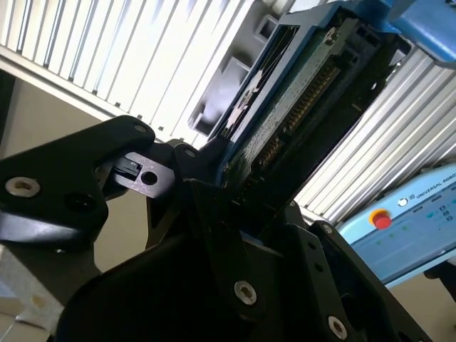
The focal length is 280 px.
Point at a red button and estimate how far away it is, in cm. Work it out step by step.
Position in the image: (382, 221)
Endpoints: (374, 225), (389, 216)
Span in the image = sqrt((389 - 374)^2 + (225 - 216)^2) = 17 px
Real span: about 3.0 cm
Distance = focal length * real span / span in the image = 280 * 3.0 / 17 = 49.4 cm
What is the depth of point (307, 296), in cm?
7.3
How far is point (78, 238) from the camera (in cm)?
6.3
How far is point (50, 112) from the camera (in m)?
1.33
